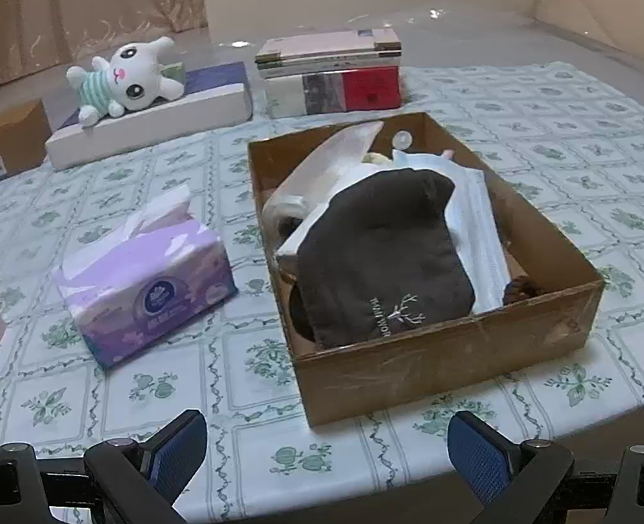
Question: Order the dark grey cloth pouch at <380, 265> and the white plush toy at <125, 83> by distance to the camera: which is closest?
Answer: The dark grey cloth pouch

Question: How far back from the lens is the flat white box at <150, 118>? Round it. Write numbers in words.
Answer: Seventy-three centimetres

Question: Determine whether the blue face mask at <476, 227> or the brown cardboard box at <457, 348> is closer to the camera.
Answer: The brown cardboard box

